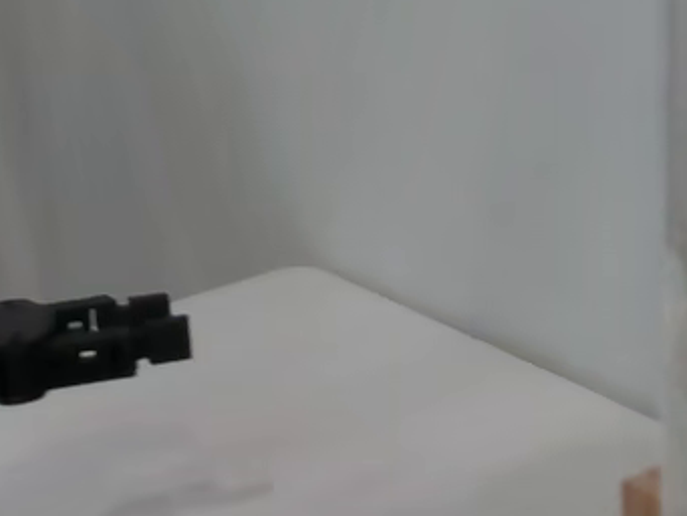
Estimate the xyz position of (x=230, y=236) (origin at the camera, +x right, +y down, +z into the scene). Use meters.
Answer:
(-0.090, -0.017, 0.970)

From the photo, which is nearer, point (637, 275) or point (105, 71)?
point (637, 275)

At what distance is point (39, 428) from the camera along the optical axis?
712mm

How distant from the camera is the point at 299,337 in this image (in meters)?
0.80

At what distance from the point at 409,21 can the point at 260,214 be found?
246 millimetres

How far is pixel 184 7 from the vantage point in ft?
3.02

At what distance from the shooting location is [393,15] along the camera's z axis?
74.5cm

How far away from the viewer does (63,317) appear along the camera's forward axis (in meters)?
0.53

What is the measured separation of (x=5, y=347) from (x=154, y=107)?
1.716 feet

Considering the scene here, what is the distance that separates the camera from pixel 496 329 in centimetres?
76.1

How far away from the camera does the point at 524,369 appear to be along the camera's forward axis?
73.6 centimetres

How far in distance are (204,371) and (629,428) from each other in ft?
0.84

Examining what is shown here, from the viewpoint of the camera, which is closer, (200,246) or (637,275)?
(637,275)

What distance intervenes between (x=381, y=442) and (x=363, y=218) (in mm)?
206

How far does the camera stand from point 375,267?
2.751 feet

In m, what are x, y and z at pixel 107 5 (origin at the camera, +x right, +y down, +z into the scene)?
(-0.198, -0.212, 1.006)

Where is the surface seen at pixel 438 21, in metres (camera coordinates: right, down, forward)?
(0.056, -0.140, 0.716)

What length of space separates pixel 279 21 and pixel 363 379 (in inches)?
10.40

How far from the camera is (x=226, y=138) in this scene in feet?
3.06

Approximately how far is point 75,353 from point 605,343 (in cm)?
31.5
